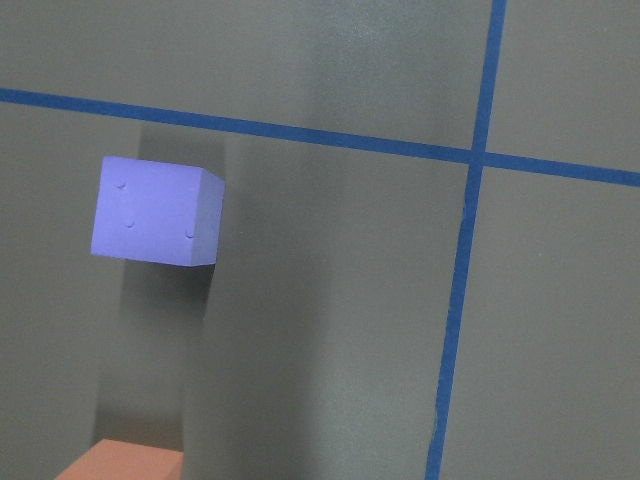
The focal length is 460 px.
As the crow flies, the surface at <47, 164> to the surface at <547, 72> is 36.9 cm.
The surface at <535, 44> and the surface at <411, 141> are 11.4 cm apart.
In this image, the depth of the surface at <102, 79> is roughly 33.7 cm.
